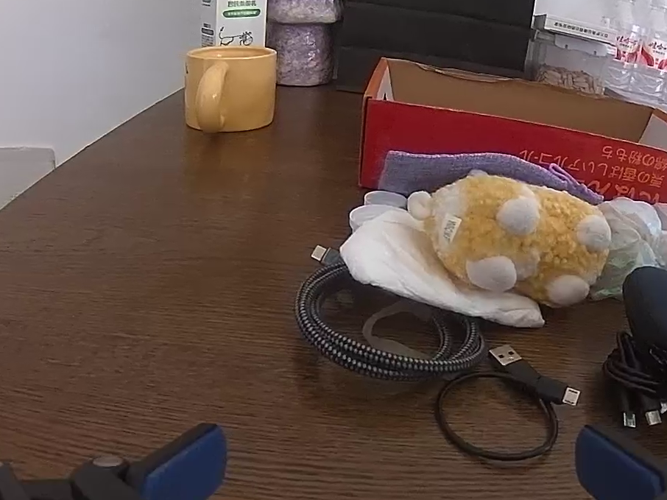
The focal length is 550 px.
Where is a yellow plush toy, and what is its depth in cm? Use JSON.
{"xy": [505, 234], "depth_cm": 24.8}
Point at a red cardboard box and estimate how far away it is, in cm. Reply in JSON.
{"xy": [632, 151], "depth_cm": 38.3}
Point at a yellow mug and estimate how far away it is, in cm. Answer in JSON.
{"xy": [227, 81], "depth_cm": 47.7}
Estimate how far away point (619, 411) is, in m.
0.233
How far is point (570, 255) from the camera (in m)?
0.267
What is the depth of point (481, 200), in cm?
24.8
